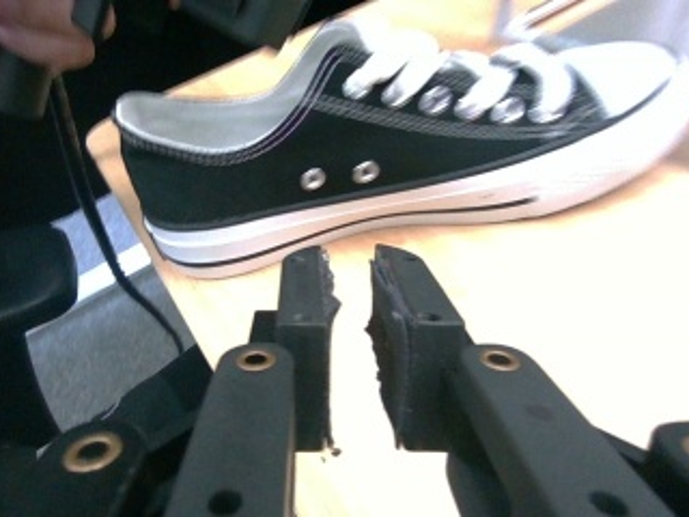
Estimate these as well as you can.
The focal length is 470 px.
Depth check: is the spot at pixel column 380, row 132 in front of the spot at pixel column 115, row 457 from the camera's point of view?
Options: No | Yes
No
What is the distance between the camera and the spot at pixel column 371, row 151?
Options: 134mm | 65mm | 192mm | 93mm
192mm
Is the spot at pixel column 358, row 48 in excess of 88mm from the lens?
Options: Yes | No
Yes
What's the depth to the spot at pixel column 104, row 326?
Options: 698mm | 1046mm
1046mm
